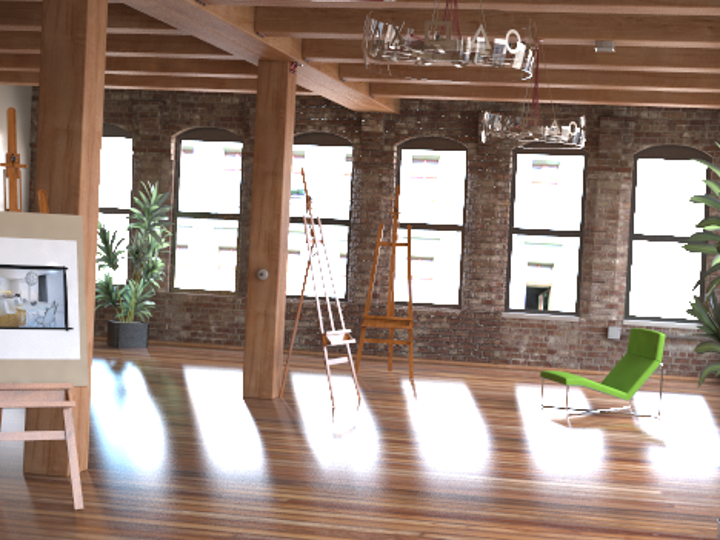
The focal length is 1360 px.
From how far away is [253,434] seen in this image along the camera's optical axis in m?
10.3

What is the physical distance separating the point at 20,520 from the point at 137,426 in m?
3.43

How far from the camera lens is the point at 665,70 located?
11867mm

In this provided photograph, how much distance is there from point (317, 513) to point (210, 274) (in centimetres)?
1059

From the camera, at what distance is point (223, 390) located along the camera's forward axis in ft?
42.8

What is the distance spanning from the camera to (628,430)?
1155cm

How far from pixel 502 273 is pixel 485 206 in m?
0.85

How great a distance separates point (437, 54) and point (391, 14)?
29 centimetres

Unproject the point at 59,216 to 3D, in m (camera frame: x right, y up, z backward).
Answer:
(-1.65, 0.30, -7.55)

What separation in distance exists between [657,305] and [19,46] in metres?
8.17

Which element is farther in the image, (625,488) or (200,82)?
(200,82)

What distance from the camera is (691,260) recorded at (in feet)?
54.2

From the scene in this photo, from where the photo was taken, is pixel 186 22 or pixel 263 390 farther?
pixel 263 390

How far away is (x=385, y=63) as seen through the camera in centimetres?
659

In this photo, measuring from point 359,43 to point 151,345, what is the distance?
6.65 meters

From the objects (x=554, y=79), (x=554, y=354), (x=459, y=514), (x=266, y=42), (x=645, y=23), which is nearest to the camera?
(x=459, y=514)

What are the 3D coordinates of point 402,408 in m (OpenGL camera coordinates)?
(0.38, -1.25, -12.29)

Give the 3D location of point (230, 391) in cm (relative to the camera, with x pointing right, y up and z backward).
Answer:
(-123, -115, -1295)

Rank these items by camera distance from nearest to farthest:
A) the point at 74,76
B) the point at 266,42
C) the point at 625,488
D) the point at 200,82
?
the point at 74,76, the point at 625,488, the point at 266,42, the point at 200,82

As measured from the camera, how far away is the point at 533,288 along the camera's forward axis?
55.6 ft

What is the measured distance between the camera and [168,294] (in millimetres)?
17808

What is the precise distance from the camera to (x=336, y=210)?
1750 centimetres

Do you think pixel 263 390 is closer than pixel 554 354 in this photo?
Yes
